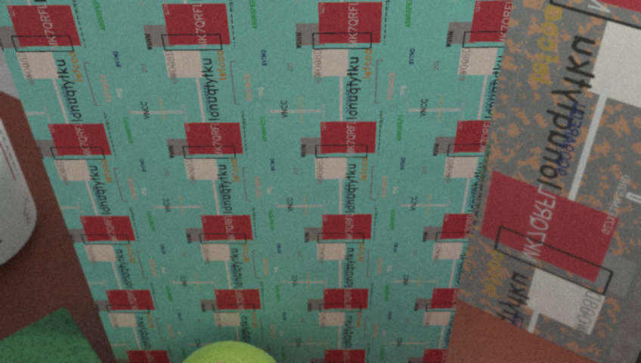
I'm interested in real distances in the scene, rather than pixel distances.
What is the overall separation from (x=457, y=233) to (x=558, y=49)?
20.3 centimetres

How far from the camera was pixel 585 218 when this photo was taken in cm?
58.0

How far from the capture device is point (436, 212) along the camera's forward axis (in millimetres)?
348

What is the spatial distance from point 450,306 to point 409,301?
0.02m

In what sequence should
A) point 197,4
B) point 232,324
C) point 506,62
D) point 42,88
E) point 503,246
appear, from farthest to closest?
point 503,246, point 506,62, point 232,324, point 42,88, point 197,4

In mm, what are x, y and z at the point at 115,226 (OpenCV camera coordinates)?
(-94, 21, 356)

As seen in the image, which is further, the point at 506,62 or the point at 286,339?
the point at 506,62

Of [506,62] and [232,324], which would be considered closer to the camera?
[232,324]

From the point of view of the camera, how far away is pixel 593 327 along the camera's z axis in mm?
650

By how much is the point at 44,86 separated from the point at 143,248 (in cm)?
9.9

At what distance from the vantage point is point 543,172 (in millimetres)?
574

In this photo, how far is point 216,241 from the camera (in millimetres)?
363

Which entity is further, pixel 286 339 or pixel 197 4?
pixel 286 339

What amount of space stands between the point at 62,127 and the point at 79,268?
20.1cm

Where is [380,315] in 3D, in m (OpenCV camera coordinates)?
(0.031, 0.070, 0.405)

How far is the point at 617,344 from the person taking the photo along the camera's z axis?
0.890 feet

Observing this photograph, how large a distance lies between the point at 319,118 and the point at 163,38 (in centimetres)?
6.8

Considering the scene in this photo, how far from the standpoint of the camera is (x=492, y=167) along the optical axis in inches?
23.57

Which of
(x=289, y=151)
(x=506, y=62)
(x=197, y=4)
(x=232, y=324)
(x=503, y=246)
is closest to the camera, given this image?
(x=197, y=4)

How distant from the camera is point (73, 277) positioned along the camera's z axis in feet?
1.60

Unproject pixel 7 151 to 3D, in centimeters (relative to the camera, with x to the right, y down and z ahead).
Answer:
(-18.9, -1.8, 47.0)

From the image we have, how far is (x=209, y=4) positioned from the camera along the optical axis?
0.27 meters

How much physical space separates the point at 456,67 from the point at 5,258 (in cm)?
33.0
